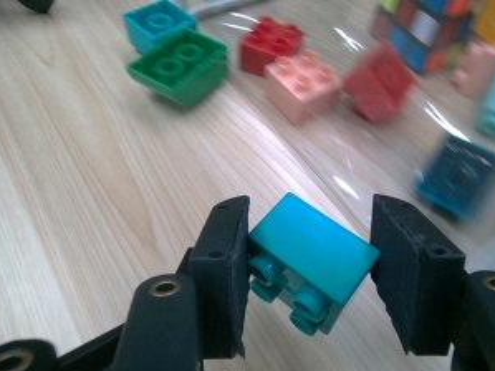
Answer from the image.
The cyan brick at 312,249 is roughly 0.029 m across.
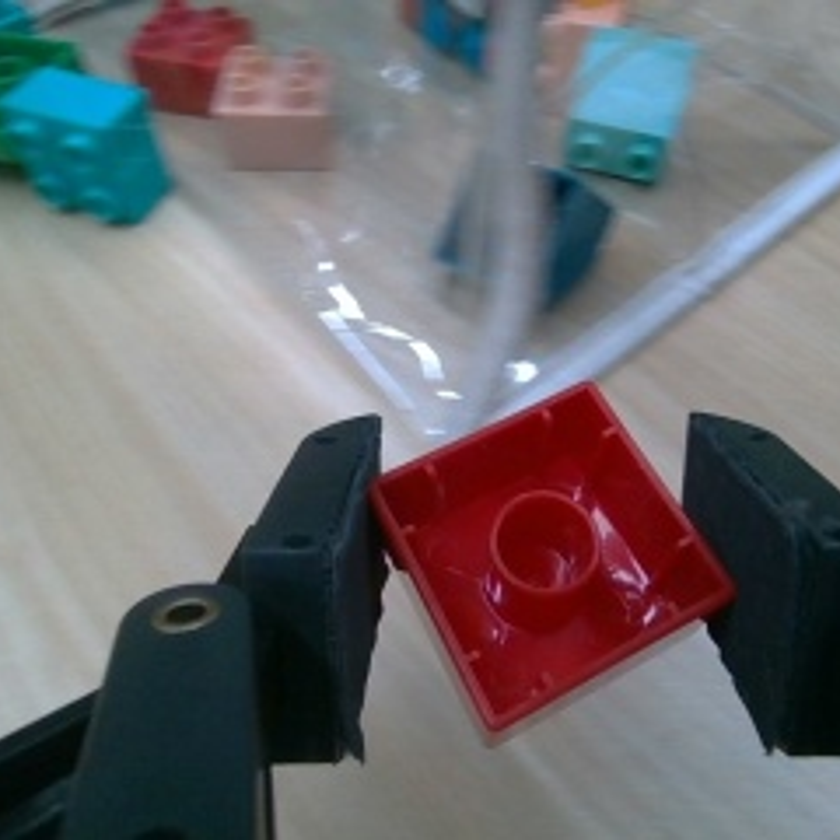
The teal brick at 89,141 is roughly 0.035 m across.
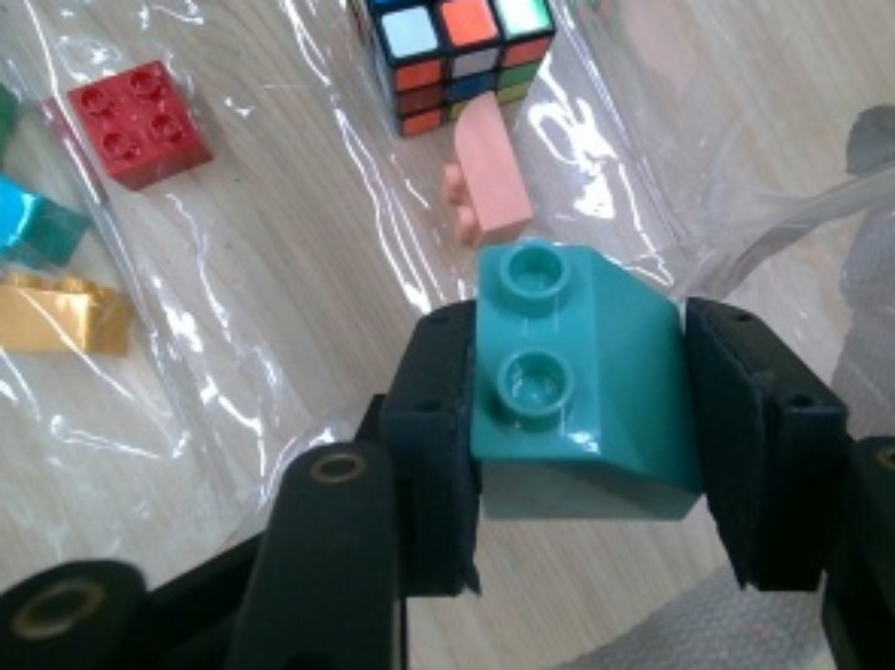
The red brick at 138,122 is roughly 0.031 m across.
